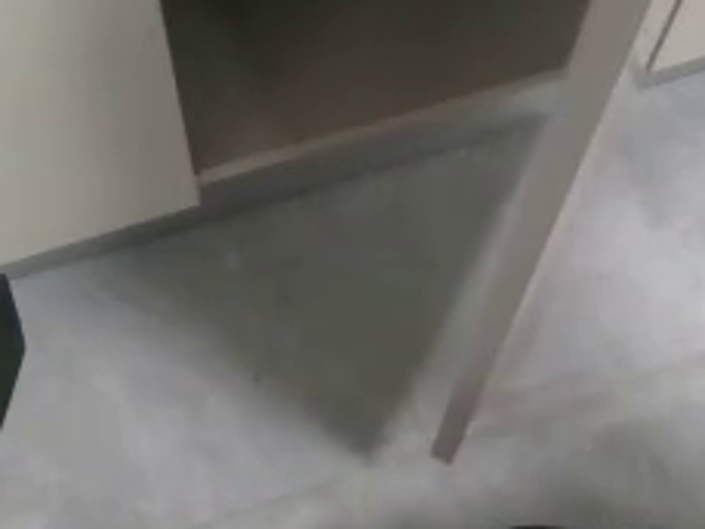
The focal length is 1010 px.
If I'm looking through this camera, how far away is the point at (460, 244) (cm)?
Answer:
approximately 92.0 cm
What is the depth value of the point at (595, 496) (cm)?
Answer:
approximately 81.8 cm
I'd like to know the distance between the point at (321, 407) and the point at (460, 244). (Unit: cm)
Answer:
approximately 19.9 cm
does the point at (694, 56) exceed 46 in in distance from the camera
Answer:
no
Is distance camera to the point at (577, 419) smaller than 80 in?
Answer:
yes
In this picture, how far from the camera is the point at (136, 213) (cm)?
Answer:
approximately 78.1 cm
